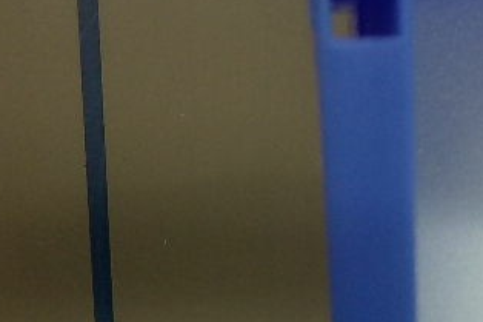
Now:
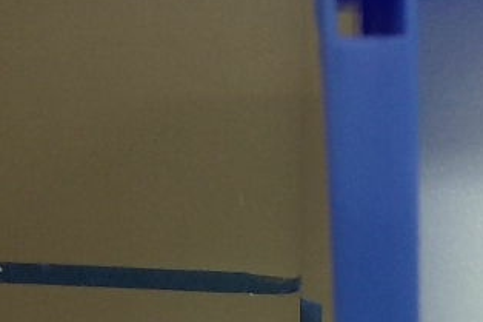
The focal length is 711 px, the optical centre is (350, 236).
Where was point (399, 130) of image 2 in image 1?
moved
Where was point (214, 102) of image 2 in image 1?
out of view
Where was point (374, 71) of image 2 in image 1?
moved
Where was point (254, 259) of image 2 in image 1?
out of view
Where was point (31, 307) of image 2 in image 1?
out of view
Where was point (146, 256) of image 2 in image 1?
out of view
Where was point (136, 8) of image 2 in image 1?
out of view
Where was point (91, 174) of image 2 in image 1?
out of view
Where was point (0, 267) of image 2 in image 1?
out of view
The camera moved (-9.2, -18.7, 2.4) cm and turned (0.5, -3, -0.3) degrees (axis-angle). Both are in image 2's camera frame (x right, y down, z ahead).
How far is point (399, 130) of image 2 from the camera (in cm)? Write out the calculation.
Same point in image 1: it moved, so can't triangulate
Depth ≈ 8.5 cm
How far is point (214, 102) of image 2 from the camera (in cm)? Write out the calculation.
Same point in image 1: out of view, so can't triangulate
Depth ≈ 30.6 cm
